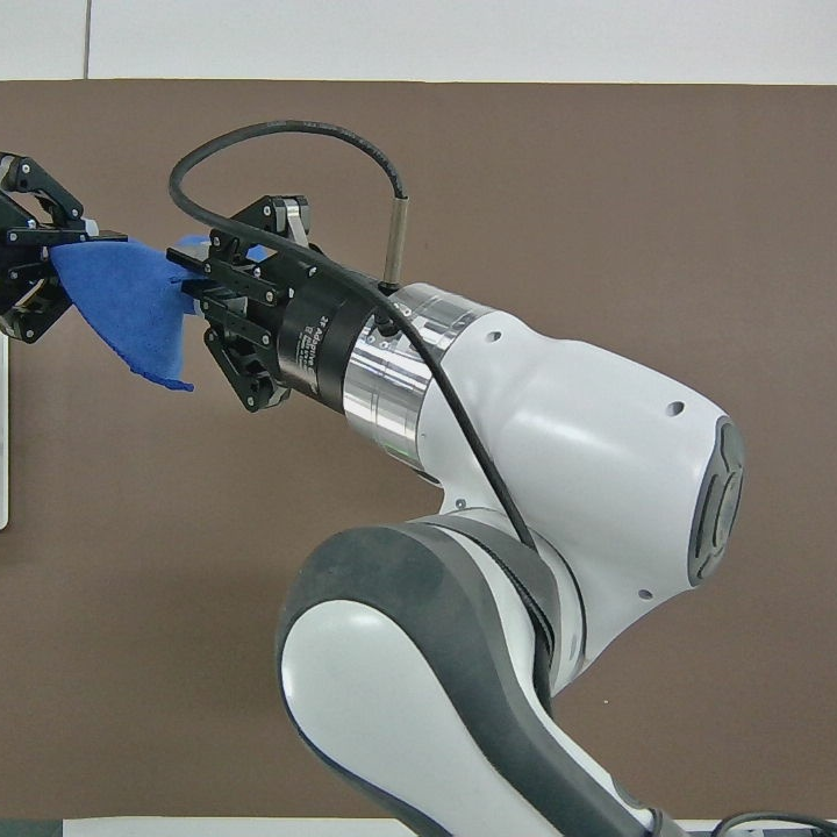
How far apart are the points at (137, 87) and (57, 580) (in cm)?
54.8
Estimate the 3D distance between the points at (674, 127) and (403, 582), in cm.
77.8
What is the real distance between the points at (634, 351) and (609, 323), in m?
0.040
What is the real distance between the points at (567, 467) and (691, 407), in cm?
5.5
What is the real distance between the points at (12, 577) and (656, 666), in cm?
68.2
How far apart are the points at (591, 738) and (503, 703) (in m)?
0.616
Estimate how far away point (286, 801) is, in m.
0.815
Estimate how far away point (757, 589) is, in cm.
83.9
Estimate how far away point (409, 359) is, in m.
0.363
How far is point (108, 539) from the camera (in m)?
0.842
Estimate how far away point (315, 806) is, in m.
0.814
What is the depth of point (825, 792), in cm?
81.3
